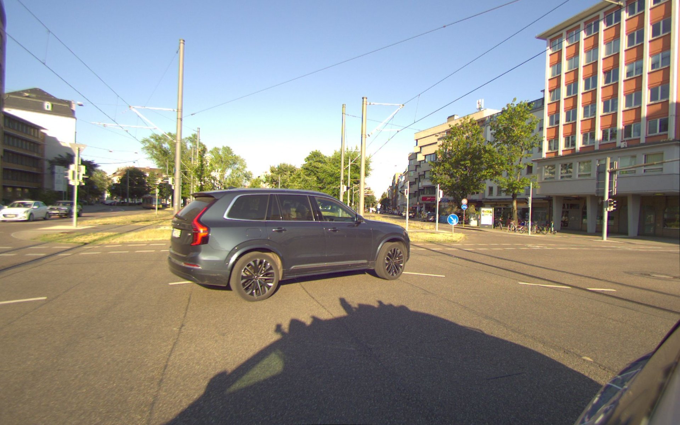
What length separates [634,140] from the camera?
32821 millimetres

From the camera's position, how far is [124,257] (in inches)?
374

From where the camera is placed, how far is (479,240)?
695 inches

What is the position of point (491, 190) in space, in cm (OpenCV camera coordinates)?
(2639, -291, 5950)

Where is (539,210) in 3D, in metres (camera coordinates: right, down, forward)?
(29.33, 0.25, 50.48)

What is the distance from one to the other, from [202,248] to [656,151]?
40321 millimetres

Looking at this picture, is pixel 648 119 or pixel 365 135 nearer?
pixel 365 135

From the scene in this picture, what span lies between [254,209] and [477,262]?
283 inches

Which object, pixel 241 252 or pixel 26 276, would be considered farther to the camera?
pixel 26 276

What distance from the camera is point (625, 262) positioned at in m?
10.6

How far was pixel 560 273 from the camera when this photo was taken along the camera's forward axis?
8.63 m

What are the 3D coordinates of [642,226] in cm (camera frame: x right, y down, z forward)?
(3276, 188, 3747)

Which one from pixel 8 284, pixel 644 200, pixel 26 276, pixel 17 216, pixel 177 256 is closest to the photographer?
pixel 177 256

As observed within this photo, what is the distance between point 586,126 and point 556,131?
354 cm

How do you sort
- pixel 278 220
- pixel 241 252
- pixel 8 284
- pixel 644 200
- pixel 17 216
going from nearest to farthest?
pixel 241 252, pixel 278 220, pixel 8 284, pixel 17 216, pixel 644 200

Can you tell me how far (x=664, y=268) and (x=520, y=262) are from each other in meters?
3.76

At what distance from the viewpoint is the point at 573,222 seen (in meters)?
45.1

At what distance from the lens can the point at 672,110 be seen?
30.1 m

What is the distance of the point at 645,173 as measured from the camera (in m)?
31.5

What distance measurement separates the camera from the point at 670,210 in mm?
35490

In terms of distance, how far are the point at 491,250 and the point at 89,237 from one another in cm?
1624

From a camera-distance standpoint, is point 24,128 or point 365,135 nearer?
point 365,135

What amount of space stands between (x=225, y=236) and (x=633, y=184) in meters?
39.9
